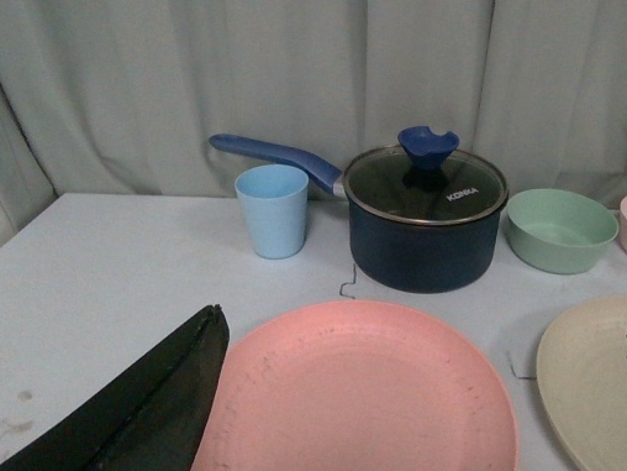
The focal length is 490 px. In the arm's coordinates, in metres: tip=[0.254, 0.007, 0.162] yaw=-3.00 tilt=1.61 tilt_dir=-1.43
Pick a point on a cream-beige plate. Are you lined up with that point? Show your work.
Cream-beige plate: at (577, 406)
Going straight down, the gripper lands: below the picture
Error right in the picture ≈ 0.158 m
Error up in the picture ≈ 0.182 m
Picture right, in the arm's axes = (cos(yaw), sin(yaw)) = (cos(-3.00), sin(-3.00)) = (-0.990, -0.141)
Picture up, in the arm's axes = (-sin(yaw), cos(yaw)) = (0.141, -0.990)
Move = error right * picture right + error up * picture up = 0.158 * (-0.990, -0.141) + 0.182 * (0.141, -0.990) = (-0.131, -0.202) m
New position = tip + move = (0.254, 0.007) + (-0.131, -0.202) = (0.123, -0.195) m
Distance to move = sqrt((-0.131)^2 + (-0.202)^2) = 0.241 m
Lined up (within 0.02 m)? 0.241 >= 0.02, so no
